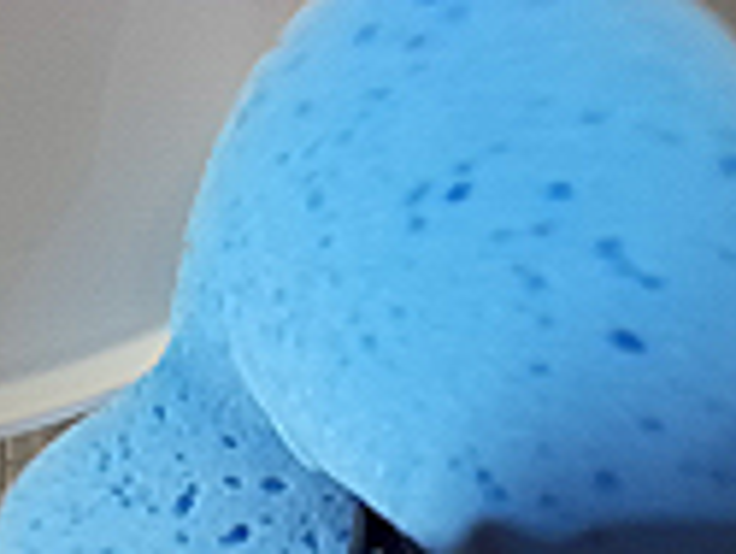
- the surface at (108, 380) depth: 7.4 in.
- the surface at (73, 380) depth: 7.3 in.
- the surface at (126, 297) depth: 7.5 in.
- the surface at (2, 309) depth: 6.7 in.
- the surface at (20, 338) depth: 7.0 in.
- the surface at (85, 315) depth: 7.3 in.
